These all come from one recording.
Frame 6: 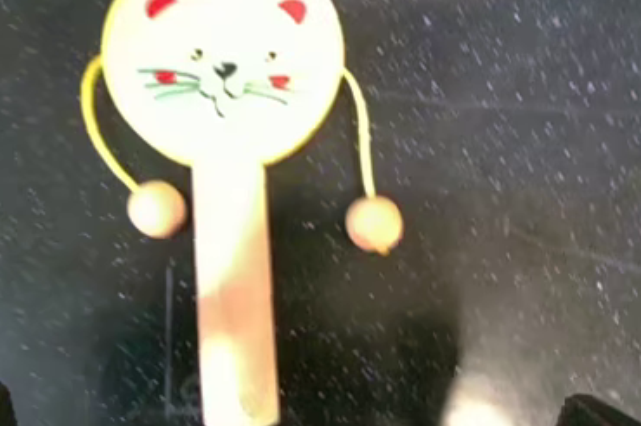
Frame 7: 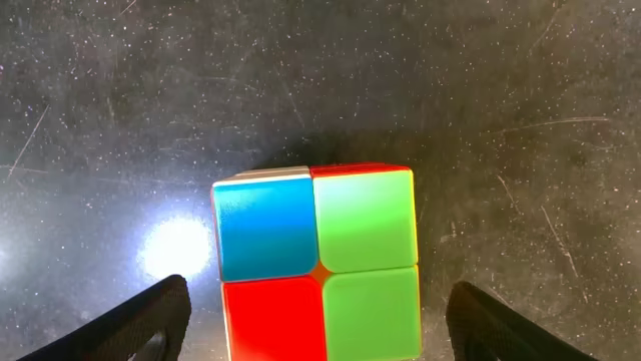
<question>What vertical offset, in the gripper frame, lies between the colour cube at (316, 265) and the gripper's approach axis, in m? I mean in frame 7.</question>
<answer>0.018 up</answer>
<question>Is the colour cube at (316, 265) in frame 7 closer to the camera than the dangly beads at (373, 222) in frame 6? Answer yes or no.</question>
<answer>Yes.</answer>
